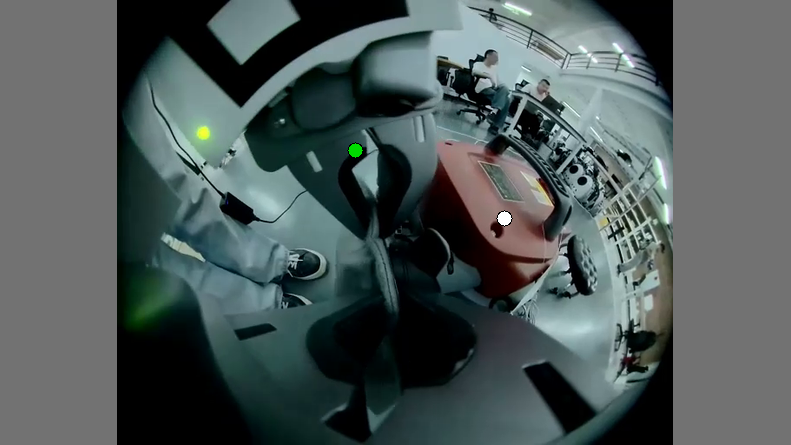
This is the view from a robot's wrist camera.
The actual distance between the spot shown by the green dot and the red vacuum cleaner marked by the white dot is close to 14.8 cm.
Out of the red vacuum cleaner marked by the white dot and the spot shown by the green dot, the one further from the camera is the red vacuum cleaner marked by the white dot.
